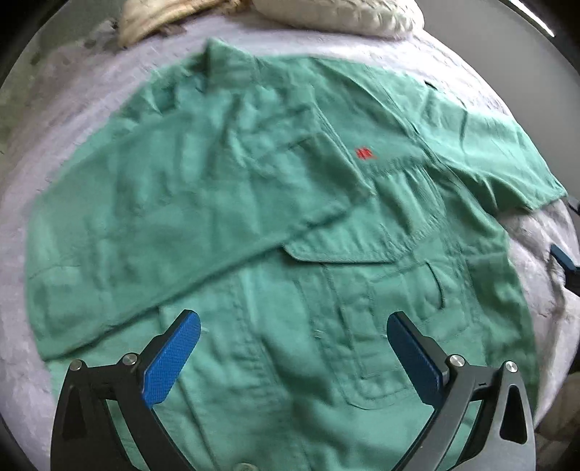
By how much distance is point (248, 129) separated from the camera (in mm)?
165

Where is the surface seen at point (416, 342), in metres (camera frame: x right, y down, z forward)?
(0.051, 0.039, 0.075)

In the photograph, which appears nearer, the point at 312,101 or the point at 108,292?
the point at 108,292

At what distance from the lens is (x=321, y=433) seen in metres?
0.103

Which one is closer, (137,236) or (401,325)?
(401,325)

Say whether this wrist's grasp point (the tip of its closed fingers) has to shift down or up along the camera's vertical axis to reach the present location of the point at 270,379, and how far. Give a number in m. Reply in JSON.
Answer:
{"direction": "down", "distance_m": 0.044}

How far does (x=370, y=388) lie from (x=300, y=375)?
0.046 meters

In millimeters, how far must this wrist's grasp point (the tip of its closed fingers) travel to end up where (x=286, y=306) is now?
2

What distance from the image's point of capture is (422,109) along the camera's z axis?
190mm

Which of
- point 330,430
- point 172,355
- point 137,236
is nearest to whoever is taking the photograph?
point 172,355

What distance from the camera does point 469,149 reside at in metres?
0.177

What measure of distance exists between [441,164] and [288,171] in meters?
0.146

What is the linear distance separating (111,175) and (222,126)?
0.399 ft

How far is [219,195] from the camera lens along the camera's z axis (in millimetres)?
149

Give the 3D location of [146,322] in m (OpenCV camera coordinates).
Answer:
(-0.099, 0.052, 0.125)

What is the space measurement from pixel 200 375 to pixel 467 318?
20.0 centimetres

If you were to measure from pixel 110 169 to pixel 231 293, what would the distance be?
18.1cm

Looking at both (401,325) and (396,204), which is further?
(396,204)

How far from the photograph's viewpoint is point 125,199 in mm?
150

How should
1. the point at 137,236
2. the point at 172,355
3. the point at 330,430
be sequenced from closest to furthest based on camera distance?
1. the point at 172,355
2. the point at 330,430
3. the point at 137,236

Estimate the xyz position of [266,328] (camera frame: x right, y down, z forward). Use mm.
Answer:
(-14, 48, 126)

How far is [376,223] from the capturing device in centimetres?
14.9

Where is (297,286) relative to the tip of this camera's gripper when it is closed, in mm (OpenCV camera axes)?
(4, -11, 5)

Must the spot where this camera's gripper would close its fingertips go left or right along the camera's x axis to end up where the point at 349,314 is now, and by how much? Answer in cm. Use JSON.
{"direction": "right", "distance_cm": 3.6}

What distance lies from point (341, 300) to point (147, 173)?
0.601ft

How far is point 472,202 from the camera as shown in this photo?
0.519ft

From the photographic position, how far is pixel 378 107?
0.179 metres
